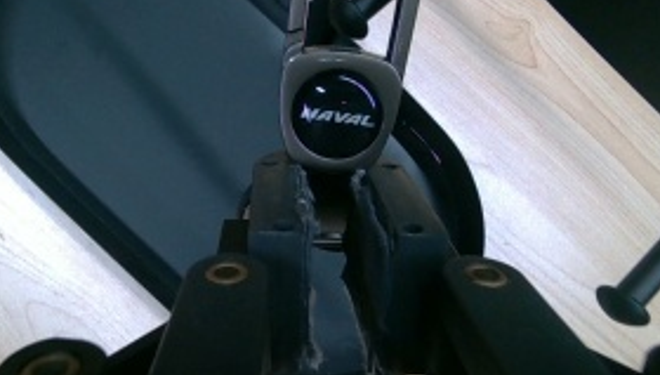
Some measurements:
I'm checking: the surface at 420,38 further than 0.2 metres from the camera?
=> Yes
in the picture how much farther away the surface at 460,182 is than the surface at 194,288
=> ~0.201 metres
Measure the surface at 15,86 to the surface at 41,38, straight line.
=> ~0.028 metres
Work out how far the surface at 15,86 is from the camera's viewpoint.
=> ~0.251 metres
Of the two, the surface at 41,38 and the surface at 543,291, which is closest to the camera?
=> The surface at 41,38
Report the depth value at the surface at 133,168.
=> ~0.260 metres
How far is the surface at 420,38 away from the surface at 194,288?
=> ~0.252 metres
